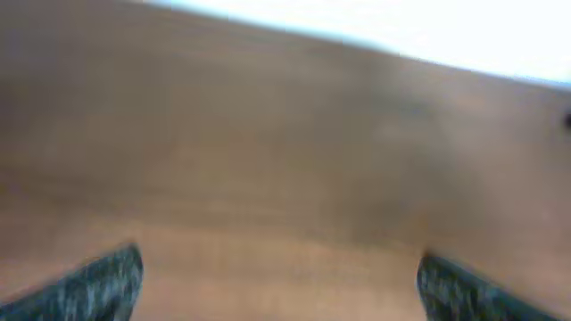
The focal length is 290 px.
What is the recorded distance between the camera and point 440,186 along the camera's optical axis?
39.2 cm

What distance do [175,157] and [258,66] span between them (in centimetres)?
20.1

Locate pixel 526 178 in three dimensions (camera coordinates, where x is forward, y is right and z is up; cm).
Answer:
(43.2, 36.3, -2.7)

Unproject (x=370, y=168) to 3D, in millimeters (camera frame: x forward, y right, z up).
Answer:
(386, 112, -11)

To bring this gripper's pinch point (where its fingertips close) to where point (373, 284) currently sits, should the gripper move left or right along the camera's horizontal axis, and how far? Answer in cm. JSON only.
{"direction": "right", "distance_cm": 9.3}

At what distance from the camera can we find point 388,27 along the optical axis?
571mm

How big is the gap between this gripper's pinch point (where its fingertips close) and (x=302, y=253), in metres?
0.223

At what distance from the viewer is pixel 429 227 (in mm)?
354

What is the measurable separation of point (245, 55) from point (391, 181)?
0.956 ft

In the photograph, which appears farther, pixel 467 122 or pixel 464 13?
pixel 464 13

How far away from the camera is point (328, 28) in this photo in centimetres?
54.4

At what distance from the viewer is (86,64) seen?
0.390 meters

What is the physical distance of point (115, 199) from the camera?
0.301 meters

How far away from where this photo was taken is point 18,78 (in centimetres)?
35.8

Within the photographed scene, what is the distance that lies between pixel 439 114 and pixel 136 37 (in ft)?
1.616

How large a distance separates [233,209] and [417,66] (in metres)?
0.434

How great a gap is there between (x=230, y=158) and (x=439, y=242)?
272 mm

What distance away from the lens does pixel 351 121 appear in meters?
0.425

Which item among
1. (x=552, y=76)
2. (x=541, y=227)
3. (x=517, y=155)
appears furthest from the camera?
(x=552, y=76)

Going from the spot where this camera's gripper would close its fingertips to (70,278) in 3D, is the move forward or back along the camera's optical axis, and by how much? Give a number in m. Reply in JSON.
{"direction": "back", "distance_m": 0.026}

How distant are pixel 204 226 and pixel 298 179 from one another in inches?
4.79

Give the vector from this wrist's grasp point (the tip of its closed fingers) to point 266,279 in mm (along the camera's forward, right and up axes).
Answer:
(192, -19, -84)

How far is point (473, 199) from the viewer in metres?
0.391

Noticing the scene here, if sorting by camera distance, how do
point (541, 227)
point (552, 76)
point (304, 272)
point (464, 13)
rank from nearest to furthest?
point (304, 272)
point (541, 227)
point (464, 13)
point (552, 76)

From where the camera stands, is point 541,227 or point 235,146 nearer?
point 235,146

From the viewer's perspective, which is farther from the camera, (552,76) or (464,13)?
(552,76)

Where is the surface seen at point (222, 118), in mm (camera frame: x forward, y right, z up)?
(385, -84, 57)
